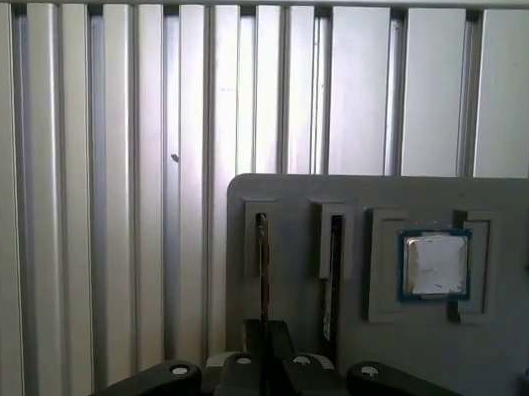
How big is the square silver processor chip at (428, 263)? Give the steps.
Actual size ~ 3.2 cm
Endpoints: (404, 263), (467, 265)
Size in pixels = sqrt((467 - 404)**2 + (265 - 263)**2) = 63 px
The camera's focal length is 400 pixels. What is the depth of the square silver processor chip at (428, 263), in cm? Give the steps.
Distance = focal length * actual size / size in pixels = 400 * 3.2 / 63 = 20.3 cm
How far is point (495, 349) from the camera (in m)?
0.21
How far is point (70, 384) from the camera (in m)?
0.22
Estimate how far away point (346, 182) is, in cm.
20.3
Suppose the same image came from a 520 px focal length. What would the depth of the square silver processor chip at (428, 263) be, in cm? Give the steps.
Distance = focal length * actual size / size in pixels = 520 * 3.2 / 63 = 26.4 cm
